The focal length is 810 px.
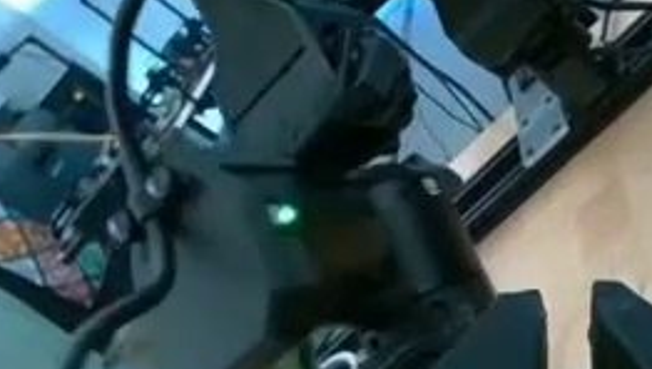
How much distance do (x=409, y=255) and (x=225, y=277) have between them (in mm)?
71

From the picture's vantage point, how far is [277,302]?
24.6cm

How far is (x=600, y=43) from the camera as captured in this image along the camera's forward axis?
0.652 meters

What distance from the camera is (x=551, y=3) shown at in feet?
1.910

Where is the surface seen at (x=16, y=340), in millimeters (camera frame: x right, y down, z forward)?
(-1997, 1026, 5825)

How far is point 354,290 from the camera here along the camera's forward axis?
271 mm

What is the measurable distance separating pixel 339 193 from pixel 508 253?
0.388m

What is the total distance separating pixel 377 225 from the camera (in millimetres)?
285

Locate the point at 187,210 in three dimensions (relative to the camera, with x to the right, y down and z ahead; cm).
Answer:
(-4.2, 0.8, 27.0)

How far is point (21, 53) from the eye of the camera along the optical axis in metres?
5.284

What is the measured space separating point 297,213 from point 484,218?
45.3 centimetres

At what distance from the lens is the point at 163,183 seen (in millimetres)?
272

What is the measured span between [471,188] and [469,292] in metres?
0.450

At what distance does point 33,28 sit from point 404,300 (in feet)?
18.060

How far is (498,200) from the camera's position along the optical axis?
2.223ft

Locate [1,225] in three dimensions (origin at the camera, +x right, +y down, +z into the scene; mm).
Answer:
(-1759, 224, 4898)

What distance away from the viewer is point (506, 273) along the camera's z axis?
62.7 cm
